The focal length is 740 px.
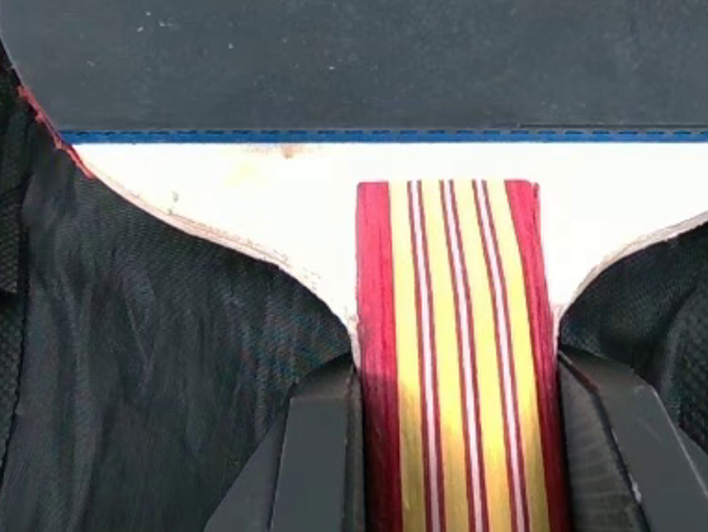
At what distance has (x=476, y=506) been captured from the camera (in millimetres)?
77

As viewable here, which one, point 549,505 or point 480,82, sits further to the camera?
point 480,82

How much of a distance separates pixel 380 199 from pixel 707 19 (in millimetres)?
65

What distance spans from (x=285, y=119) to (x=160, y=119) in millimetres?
18

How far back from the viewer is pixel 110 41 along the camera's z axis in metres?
0.115

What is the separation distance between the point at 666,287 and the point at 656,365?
0.014 meters

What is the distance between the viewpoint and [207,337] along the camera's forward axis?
11.7cm

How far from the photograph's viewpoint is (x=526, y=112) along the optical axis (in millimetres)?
111

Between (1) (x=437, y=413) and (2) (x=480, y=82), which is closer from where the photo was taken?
(1) (x=437, y=413)

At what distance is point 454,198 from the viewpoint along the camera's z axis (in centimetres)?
10.1

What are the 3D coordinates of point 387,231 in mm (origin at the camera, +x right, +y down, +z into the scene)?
(4, -4, 97)

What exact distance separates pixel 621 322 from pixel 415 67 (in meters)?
0.050

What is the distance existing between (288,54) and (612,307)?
2.47 inches

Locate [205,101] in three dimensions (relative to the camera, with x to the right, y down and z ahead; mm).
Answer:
(-22, -24, 111)

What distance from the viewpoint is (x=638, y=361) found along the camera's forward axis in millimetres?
108

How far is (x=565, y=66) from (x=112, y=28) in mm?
70

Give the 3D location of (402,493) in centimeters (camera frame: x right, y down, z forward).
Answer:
(0.5, 2.4, 7.7)

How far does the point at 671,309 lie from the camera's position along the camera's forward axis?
0.364ft

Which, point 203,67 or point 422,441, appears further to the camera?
point 203,67

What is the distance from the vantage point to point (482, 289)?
0.299 feet

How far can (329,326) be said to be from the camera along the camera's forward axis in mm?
110
